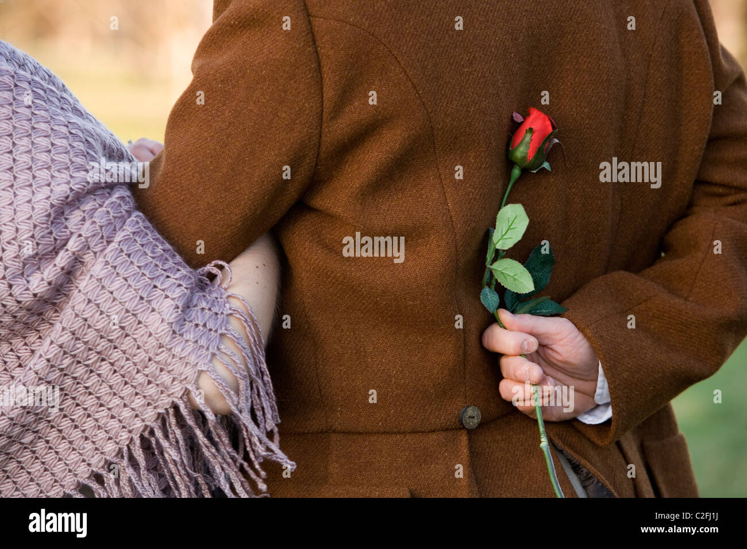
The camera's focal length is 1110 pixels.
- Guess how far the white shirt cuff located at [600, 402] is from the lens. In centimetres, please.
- 98.7cm
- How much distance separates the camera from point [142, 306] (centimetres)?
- 84.6cm
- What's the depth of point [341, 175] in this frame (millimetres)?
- 881mm
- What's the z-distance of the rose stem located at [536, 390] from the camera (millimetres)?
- 936mm
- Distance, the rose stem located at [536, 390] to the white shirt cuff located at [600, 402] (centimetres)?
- 8.4cm
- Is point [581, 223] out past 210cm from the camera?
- no
